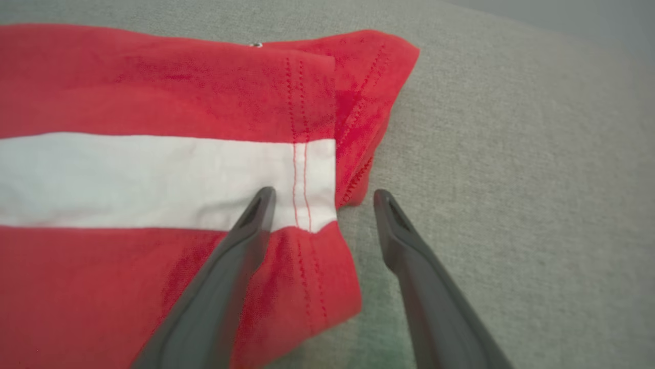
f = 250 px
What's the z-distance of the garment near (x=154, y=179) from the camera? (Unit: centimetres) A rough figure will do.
11

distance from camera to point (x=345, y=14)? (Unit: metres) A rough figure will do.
0.20

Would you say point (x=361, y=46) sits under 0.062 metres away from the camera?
No.

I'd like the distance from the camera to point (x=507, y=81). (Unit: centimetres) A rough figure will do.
18

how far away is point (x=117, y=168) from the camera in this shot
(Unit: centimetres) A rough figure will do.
11

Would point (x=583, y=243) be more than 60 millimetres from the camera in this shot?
Yes.

